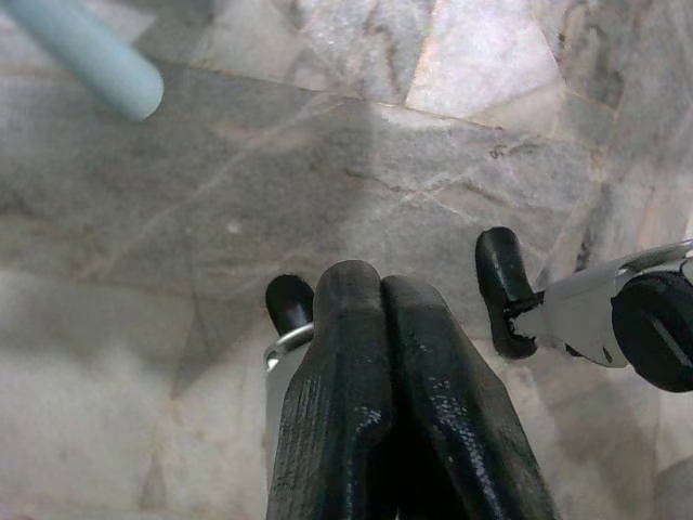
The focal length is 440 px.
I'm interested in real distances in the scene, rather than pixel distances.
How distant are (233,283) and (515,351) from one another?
0.42 m

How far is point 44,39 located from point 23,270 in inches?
12.81

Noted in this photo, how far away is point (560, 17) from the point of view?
0.65 meters

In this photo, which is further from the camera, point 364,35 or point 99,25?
point 364,35

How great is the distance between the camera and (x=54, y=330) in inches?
23.59

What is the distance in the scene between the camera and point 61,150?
58.0 cm

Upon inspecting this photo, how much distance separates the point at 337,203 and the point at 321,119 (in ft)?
0.39

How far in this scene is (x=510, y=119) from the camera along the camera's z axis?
2.130 feet

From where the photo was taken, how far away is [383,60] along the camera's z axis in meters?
0.62

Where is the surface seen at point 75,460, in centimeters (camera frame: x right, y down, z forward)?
(-38.5, 28.1, 61.2)

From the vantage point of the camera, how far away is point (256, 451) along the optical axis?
0.64m

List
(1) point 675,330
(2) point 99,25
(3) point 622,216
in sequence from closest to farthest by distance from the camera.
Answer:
(1) point 675,330 < (2) point 99,25 < (3) point 622,216

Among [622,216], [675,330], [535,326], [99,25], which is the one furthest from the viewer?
[622,216]

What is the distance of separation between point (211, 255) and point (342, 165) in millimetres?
224

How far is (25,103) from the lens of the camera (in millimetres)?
573

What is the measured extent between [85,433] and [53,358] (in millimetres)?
115

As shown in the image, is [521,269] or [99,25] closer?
[99,25]

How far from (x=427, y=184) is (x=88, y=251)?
481 mm

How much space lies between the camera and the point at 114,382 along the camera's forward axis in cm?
61.1

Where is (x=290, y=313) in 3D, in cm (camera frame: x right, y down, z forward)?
(-8.0, 7.2, 59.5)

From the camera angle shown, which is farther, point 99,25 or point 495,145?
point 495,145

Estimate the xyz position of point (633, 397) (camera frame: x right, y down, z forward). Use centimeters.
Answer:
(46.3, 22.2, 70.9)

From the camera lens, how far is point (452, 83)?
636 millimetres
